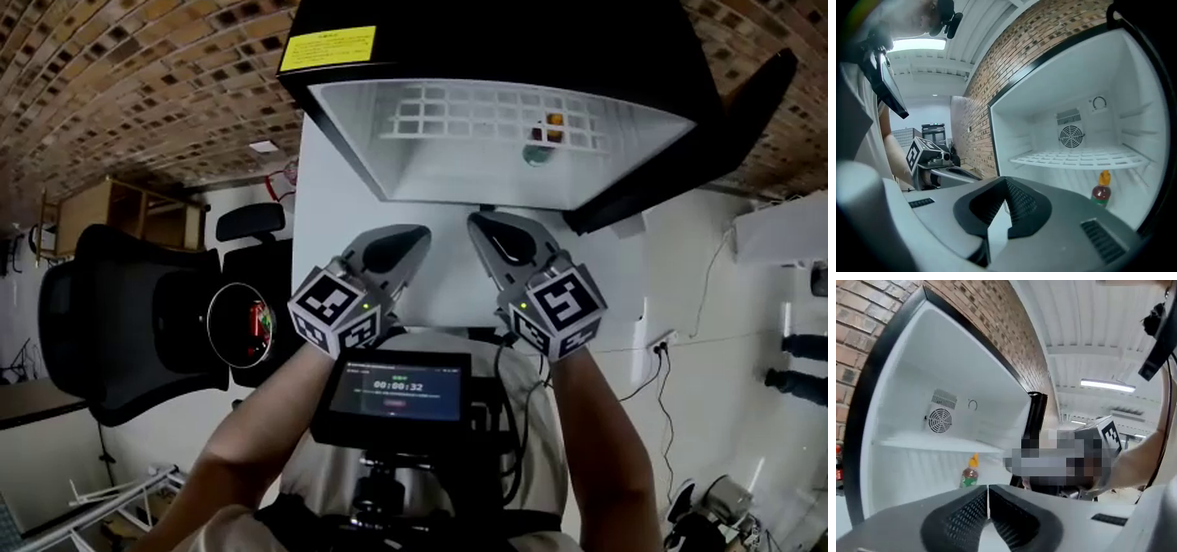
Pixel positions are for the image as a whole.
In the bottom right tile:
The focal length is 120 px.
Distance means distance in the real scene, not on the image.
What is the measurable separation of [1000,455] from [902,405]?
0.345m

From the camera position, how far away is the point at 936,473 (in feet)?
1.092

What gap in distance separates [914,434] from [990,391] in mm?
274

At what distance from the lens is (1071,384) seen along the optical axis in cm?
349.8

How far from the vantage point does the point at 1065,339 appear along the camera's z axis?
2.004 meters

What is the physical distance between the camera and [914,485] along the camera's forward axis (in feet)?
0.858

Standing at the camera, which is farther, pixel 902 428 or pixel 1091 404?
pixel 1091 404

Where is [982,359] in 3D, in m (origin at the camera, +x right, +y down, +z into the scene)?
(-0.046, -0.117, 0.224)

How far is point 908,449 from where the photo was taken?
0.258 m

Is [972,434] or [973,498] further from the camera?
[972,434]

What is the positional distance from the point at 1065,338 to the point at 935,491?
9.177 feet

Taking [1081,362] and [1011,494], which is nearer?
[1011,494]

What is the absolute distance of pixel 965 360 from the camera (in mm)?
231

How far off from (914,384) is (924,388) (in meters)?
0.029

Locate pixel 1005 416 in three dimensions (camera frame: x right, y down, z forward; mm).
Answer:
(-4, 1, 432)

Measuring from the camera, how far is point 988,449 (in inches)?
12.91

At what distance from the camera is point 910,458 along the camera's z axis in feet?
0.848
